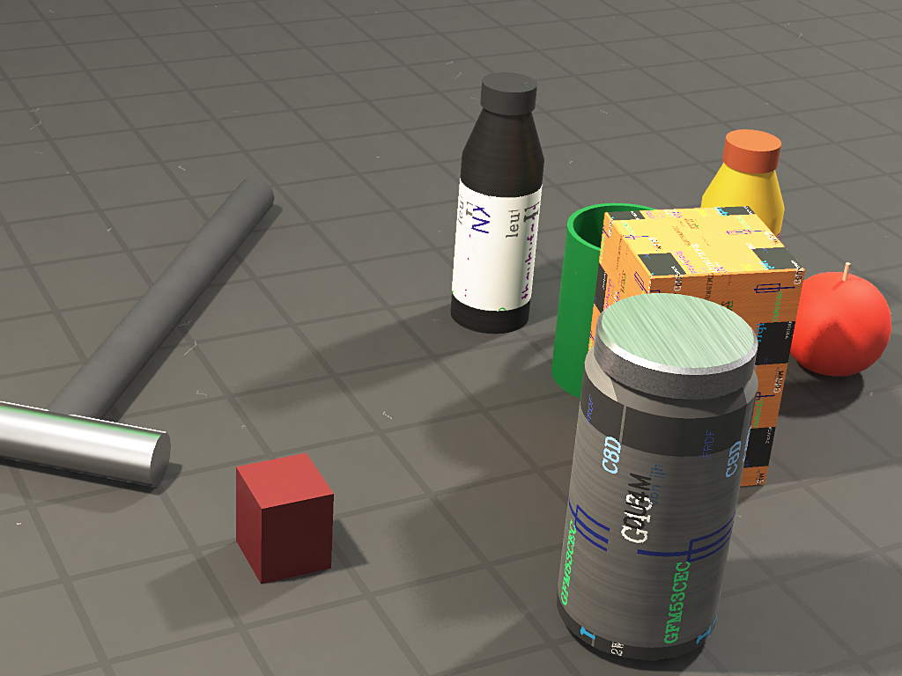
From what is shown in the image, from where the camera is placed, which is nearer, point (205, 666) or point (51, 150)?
point (205, 666)

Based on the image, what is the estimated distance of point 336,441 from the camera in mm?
852

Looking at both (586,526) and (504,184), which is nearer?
(586,526)

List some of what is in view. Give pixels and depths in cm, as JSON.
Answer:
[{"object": "bottle", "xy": [499, 209], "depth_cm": 92.0}, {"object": "block", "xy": [284, 518], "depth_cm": 73.5}]

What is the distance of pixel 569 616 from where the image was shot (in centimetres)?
72.3

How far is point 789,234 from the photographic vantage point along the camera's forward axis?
110.0cm

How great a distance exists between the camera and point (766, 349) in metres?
0.80

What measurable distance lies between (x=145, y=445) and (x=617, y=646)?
0.24 meters

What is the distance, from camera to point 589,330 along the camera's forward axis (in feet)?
2.89

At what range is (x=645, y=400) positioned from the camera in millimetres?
654

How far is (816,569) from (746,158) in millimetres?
237

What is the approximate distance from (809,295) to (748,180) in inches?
2.83

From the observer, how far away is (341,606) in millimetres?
737

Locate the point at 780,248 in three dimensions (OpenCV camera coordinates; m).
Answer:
(0.157, -0.042, 0.799)

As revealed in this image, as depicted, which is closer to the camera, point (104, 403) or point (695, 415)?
point (695, 415)

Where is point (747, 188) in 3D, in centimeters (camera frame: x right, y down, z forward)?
(16.0, -8.1, 90.9)

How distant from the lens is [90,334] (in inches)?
36.61

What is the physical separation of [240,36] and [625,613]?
0.79 metres
